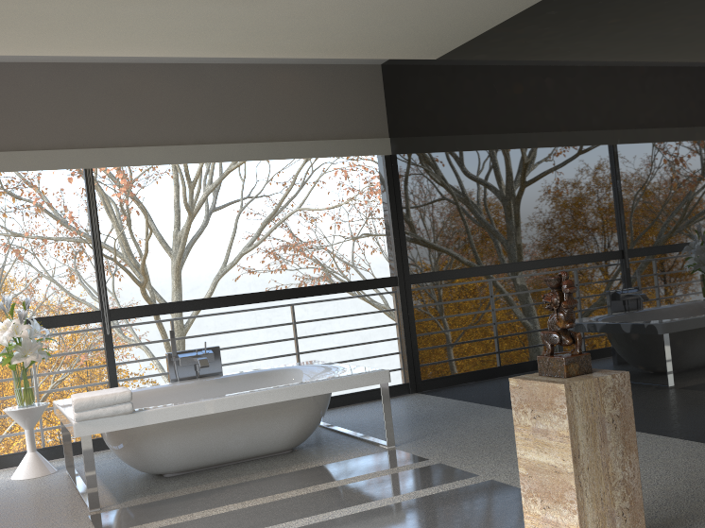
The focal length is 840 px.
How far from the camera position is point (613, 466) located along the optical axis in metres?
2.87

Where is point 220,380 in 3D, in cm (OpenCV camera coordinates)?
(-96, 85, 612)

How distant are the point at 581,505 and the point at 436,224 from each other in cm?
435

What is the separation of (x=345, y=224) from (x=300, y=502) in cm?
549

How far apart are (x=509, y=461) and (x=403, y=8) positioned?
113 inches

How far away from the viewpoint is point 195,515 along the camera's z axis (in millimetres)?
4298

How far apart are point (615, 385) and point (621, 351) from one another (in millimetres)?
2326

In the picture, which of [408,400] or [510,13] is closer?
[510,13]

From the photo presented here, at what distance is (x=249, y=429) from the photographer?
208 inches

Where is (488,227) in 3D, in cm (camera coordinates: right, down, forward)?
(102, -28, 630)

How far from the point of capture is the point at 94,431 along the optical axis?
4642 mm

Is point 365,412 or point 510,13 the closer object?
point 510,13

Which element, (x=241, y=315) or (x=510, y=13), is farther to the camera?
(x=241, y=315)

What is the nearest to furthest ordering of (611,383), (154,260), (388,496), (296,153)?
(611,383)
(388,496)
(296,153)
(154,260)

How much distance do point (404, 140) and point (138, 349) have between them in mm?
3264

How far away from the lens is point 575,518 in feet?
9.23

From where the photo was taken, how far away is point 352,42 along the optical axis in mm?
6028

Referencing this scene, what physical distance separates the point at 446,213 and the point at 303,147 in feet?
4.57

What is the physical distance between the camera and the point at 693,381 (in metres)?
4.60

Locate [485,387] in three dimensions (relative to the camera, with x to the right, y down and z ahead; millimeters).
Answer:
(1045, 974, 6545)

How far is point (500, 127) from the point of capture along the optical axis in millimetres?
6044

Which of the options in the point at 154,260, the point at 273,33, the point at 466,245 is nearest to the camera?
the point at 273,33

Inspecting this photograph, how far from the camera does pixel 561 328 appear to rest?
9.82 ft
